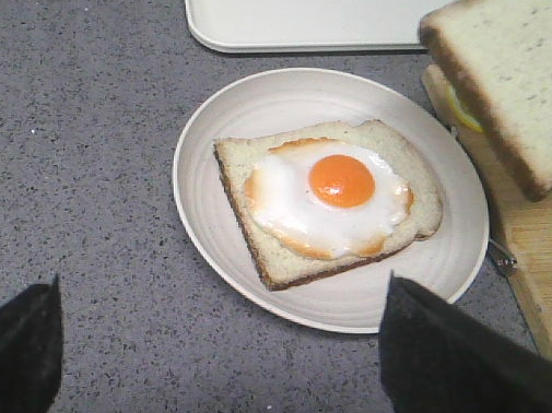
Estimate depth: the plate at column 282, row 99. Approximately 39.5 cm
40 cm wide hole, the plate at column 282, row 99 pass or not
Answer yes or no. Yes
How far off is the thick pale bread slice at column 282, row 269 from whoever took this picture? Approximately 30.9 cm
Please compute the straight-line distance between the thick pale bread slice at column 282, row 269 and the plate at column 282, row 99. Approximately 14.2 cm
